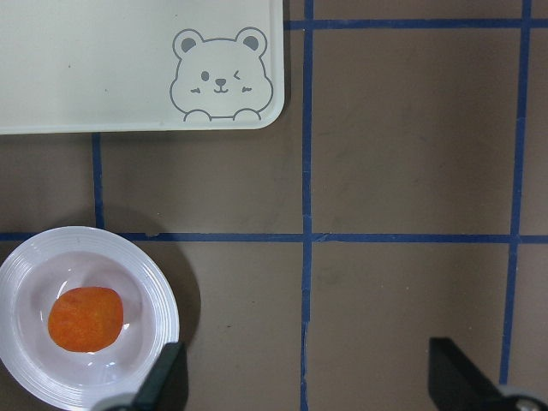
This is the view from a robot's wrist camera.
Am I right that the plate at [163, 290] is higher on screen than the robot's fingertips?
Yes.

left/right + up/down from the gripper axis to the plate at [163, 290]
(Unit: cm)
Move 13.9 cm left and 7.0 cm down.

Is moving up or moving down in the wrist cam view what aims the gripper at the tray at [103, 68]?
Needs to go up.

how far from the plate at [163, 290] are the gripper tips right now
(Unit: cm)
32.1 cm.

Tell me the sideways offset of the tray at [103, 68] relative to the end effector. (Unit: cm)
My estimate is 20.8 cm left.

